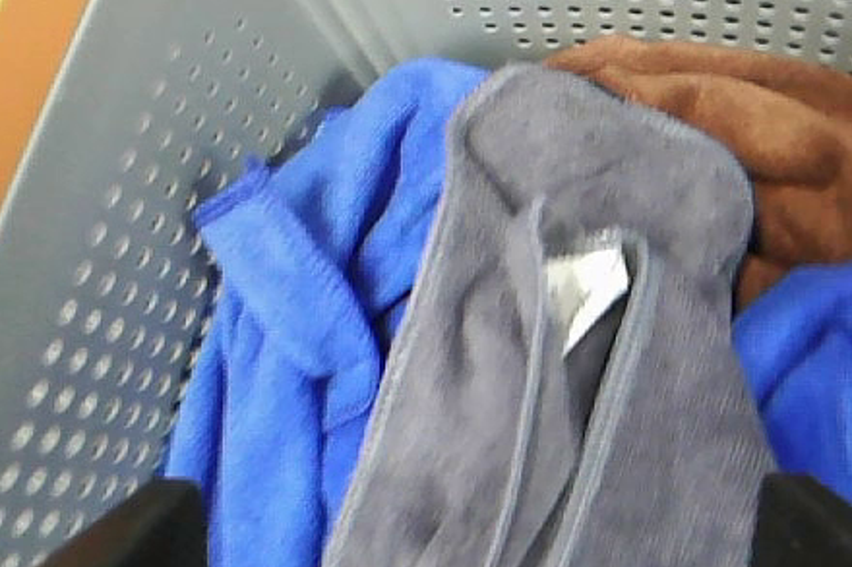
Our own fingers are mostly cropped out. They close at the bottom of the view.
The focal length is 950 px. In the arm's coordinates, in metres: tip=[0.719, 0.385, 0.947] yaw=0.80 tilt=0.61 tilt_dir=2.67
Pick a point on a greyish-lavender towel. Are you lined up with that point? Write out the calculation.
Greyish-lavender towel: at (558, 511)
Where the gripper would land if it went straight down: (555, 528)
Error right in the picture ≈ 0.000 m
Error up in the picture ≈ 0.003 m
Picture right, in the arm's axes = (cos(yaw), sin(yaw)) = (cos(0.80), sin(0.80)) = (0.697, 0.717)
Picture up, in the arm's axes = (-sin(yaw), cos(yaw)) = (-0.717, 0.697)
Move = error right × picture right + error up × picture up = 0.000 × (0.697, 0.717) + 0.003 × (-0.717, 0.697) = (-0.002, 0.002) m
Goal = tip + move = (0.719, 0.385) + (-0.002, 0.002) = (0.717, 0.387) m
Length of the move = √((-0.002)² + 0.002²) = 0.003 m
Lined up (within 0.02 m)? 0.003 < 0.02, so yes
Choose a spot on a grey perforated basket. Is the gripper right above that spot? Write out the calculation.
Grey perforated basket: at (152, 238)
Where the gripper would land if it went straight down: (555, 528)
Error right in the picture ≈ -0.109 m
Error up in the picture ≈ 0.074 m
Picture right, in the arm's axes = (cos(yaw), sin(yaw)) = (cos(0.80), sin(0.80)) = (0.697, 0.717)
Picture up, in the arm's axes = (-sin(yaw), cos(yaw)) = (-0.717, 0.697)
Move = error right × picture right + error up × picture up = -0.109 × (0.697, 0.717) + 0.074 × (-0.717, 0.697) = (-0.129, -0.027) m
Goal = tip + move = (0.719, 0.385) + (-0.129, -0.027) = (0.590, 0.358) m
Length of the move = √((-0.129)² + (-0.027)²) = 0.132 m
Lined up (within 0.02 m)? 0.132 ≥ 0.02, so no
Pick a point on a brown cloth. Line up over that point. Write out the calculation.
Brown cloth: at (791, 144)
Where the gripper would land if it went straight down: (555, 528)
Error right in the picture ≈ 0.067 m
Error up in the picture ≈ 0.118 m
Picture right, in the arm's axes = (cos(yaw), sin(yaw)) = (cos(0.80), sin(0.80)) = (0.697, 0.717)
Picture up, in the arm's axes = (-sin(yaw), cos(yaw)) = (-0.717, 0.697)
Move = error right × picture right + error up × picture up = 0.067 × (0.697, 0.717) + 0.118 × (-0.717, 0.697) = (-0.038, 0.130) m
Goal = tip + move = (0.719, 0.385) + (-0.038, 0.130) = (0.681, 0.515) m
Length of the move = √((-0.038)² + 0.130²) = 0.135 m
Lined up to begin with (within 0.02 m)? 0.135 ≥ 0.02, so no
